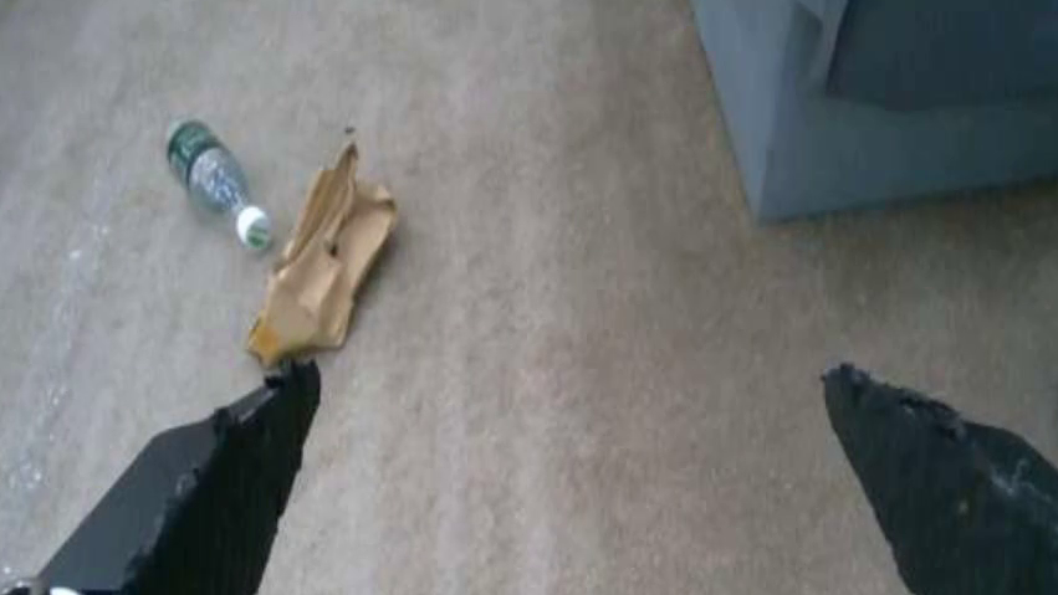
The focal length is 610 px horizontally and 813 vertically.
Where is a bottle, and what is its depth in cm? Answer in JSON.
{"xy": [205, 165], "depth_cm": 65.4}
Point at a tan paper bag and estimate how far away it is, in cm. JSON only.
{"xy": [347, 221], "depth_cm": 59.5}
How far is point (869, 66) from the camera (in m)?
0.387
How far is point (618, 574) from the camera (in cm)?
45.0
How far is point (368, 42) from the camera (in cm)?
81.2
